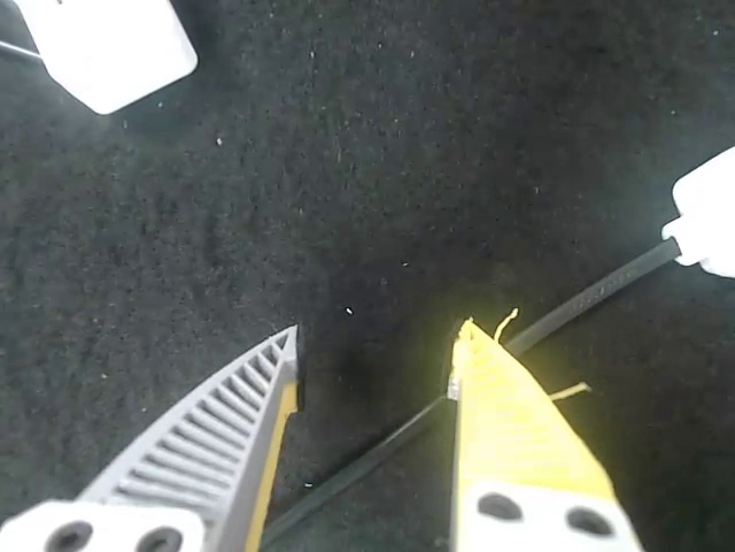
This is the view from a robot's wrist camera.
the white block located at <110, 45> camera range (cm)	12
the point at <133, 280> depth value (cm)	14
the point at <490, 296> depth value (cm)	14
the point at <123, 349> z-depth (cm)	14
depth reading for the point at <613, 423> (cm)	14
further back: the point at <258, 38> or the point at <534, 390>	point at <258, 38>
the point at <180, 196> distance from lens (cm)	14
